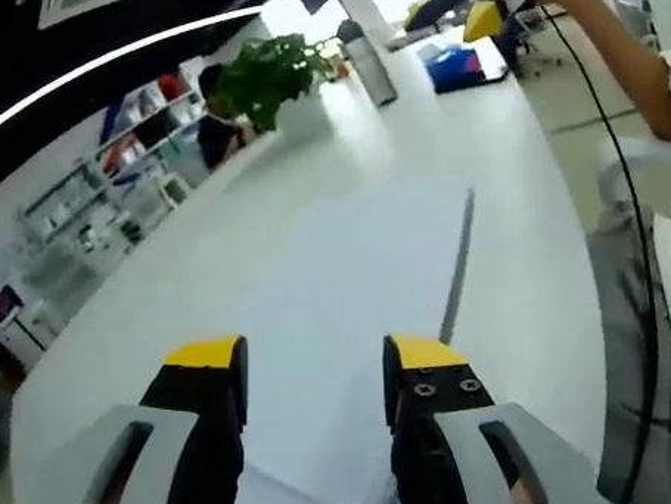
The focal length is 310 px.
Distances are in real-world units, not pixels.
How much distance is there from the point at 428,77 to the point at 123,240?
107.09 inches

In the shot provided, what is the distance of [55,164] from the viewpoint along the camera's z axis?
10.826 feet

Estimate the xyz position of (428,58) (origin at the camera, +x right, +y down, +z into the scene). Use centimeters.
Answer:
(23.2, -44.8, 61.4)

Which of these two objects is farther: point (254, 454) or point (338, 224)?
point (338, 224)

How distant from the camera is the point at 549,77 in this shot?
2086 mm

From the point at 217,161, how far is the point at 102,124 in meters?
4.474

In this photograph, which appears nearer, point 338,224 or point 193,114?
point 338,224

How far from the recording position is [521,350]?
0.159m

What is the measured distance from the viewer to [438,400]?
0.072m

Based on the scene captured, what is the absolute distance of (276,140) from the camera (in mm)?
1100

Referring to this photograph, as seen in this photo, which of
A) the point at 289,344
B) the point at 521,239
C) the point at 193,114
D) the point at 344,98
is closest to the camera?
the point at 521,239

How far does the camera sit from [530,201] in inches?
9.42

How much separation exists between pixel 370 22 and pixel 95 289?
17.239ft

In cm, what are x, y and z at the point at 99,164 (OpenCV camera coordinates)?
(-388.1, -131.7, 391.3)

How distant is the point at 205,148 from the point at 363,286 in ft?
5.235

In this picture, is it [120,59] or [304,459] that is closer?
[304,459]

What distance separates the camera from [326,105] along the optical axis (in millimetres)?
1172

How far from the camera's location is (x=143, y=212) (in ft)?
8.424

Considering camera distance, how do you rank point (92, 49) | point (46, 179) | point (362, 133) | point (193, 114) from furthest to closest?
point (193, 114)
point (46, 179)
point (92, 49)
point (362, 133)

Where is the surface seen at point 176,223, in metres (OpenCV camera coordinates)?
(-0.514, -0.082, 0.916)

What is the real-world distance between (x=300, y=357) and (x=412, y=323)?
0.094 m

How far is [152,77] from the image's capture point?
4596 mm

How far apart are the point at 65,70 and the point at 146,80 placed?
8.220 feet
